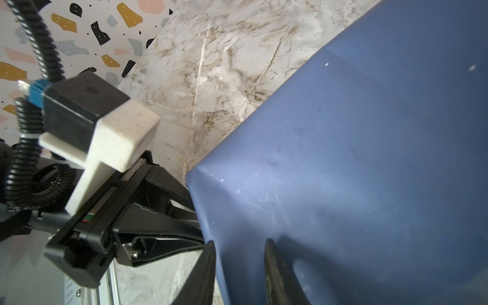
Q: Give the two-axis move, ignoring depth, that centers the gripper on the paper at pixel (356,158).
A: 2.4 inches right; 1.7 inches up
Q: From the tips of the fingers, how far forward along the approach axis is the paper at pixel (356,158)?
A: 0.6 inches
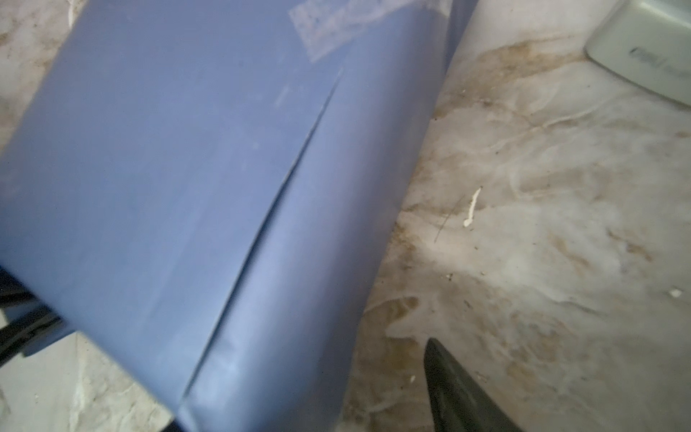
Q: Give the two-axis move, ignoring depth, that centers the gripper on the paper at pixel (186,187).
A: 1.3 inches left; 2.7 inches up
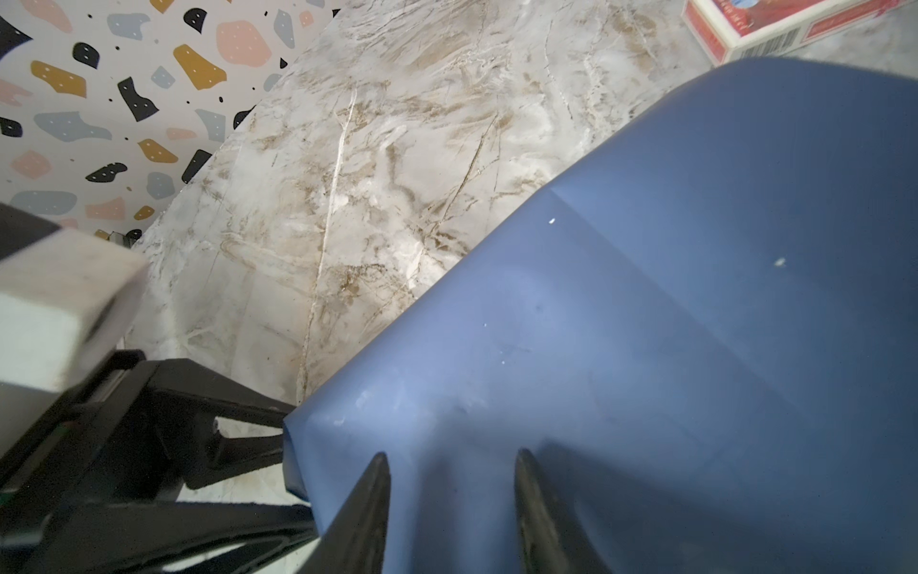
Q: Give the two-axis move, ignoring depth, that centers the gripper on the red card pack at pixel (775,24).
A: 6.7 inches right; 4.9 inches up
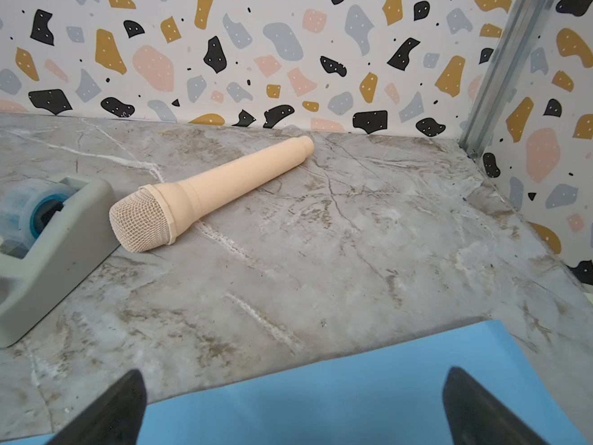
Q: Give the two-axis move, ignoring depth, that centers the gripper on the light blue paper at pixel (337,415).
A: 1.0 inches right; 3.5 inches down
